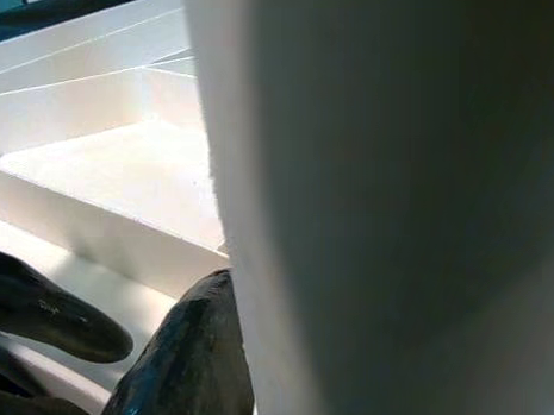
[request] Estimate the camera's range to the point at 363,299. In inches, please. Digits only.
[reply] 2.3
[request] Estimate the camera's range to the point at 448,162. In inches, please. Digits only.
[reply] 2.0
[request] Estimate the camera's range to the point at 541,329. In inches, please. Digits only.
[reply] 2.3
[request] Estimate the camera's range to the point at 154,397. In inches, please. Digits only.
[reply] 2.4
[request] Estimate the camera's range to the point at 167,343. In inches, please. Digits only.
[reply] 2.8
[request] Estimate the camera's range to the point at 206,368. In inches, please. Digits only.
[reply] 2.6
